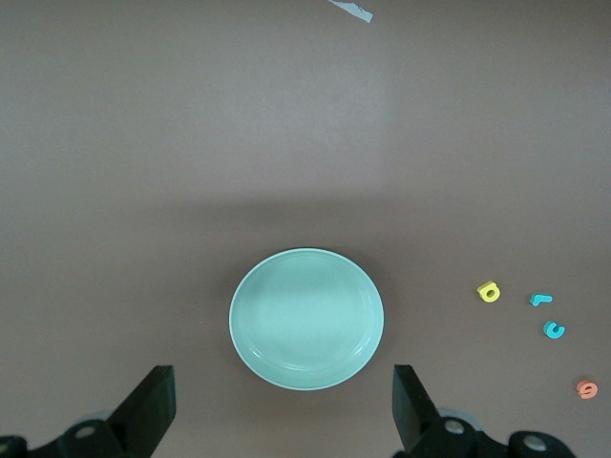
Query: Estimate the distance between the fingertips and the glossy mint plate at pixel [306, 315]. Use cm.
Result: 33.3 cm.
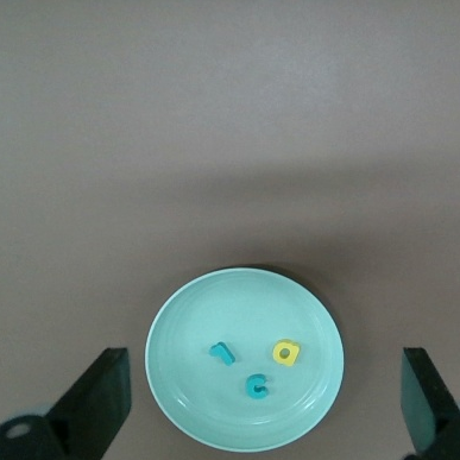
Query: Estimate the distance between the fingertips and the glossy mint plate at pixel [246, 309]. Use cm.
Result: 31.6 cm.
